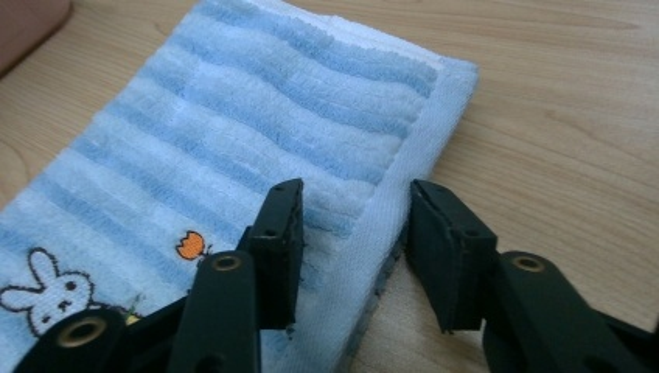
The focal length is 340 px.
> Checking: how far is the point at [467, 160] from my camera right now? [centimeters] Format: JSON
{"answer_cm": 12.1}
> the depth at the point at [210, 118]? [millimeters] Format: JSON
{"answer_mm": 122}
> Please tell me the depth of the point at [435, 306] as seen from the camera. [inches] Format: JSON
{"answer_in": 3.0}
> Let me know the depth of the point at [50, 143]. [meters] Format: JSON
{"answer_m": 0.159}
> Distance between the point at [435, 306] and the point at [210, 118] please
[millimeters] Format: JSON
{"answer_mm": 96}
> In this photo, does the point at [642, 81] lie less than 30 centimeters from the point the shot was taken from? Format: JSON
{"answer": true}
